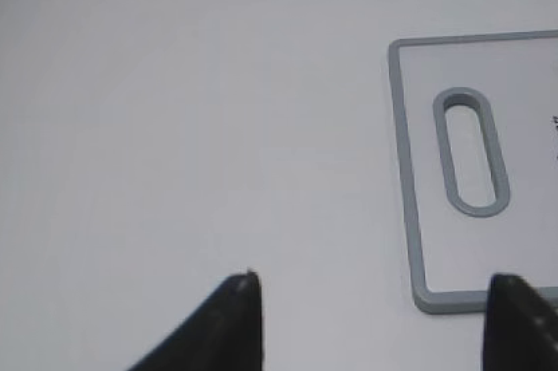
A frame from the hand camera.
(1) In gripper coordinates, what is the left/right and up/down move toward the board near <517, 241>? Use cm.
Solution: right by 9.0, then down by 11.7
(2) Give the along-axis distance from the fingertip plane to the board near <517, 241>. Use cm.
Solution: 24.9
